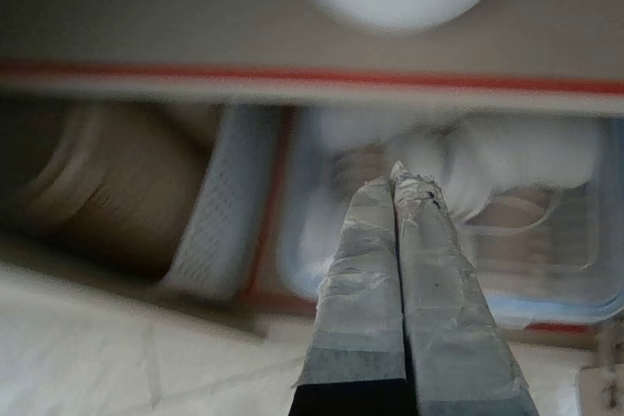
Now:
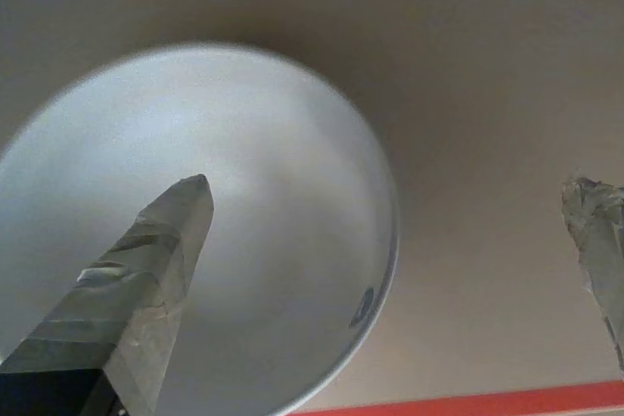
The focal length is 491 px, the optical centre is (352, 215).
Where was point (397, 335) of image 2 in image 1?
[524, 42]
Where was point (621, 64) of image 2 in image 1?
out of view
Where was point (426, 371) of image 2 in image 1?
[542, 65]
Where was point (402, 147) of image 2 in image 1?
out of view
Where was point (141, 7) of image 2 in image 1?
out of view
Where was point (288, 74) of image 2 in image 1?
out of view
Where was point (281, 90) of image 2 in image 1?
out of view
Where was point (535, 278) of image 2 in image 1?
out of view
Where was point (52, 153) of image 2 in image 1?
out of view
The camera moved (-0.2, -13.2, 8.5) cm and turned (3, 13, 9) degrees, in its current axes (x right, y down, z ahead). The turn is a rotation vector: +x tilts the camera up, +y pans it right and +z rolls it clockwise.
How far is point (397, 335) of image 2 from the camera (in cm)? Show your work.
Match in image 1: (524, 42)
Lens distortion: small
Corrected for the turn = (524, 42) rotated by (-3, -13, -9) degrees = (380, 63)
Parallax in y = 63 − 335 = -272 px
Pixels from centre = 63 − 215 = -152 px
Depth = (focal length × move down − pixels from centre × move ahead) / parallax = (491 × (-13.2) − (-152) × 8.5) / (-272) = (-6481.2 − (-1292)) / (-272) = -5189.2 / (-272) = 19.1 cm
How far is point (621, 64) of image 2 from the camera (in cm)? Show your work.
Match in image 1: out of view, so can't triangulate
Depth by eye ≈ 23.8 cm
